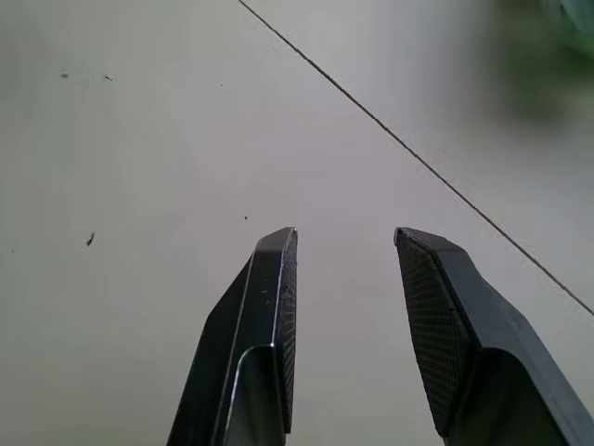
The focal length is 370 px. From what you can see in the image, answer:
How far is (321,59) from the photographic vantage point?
0.743ft

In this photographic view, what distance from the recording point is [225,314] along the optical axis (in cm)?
6.5

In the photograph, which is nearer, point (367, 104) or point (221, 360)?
point (221, 360)

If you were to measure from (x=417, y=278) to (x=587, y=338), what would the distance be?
0.14 m

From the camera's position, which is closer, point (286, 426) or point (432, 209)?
point (286, 426)

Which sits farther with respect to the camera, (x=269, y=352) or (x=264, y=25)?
(x=264, y=25)

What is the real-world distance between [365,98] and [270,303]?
0.18m

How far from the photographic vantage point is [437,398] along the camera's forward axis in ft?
0.23

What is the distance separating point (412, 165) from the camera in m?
0.20

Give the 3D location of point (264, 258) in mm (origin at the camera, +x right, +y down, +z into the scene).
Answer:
(-5, 7, 74)

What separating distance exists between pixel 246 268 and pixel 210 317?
0.01m

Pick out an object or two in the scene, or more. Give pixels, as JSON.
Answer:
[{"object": "table", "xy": [139, 139]}]

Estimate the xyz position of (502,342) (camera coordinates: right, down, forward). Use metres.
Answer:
(0.033, 0.019, 0.057)

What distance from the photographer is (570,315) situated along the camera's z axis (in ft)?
0.55

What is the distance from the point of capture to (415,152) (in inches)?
7.95

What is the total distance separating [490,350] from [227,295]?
4.5 centimetres

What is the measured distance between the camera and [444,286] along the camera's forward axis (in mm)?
67

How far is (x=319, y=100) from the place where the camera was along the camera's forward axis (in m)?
0.21
